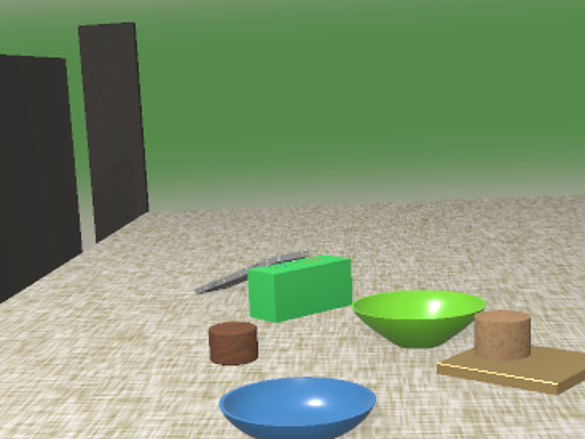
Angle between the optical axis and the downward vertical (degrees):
82
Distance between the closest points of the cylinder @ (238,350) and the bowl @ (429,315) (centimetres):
8.6
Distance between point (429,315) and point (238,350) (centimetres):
19.3
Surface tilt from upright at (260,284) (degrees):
0
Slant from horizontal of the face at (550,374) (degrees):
1
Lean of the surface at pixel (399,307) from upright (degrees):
45
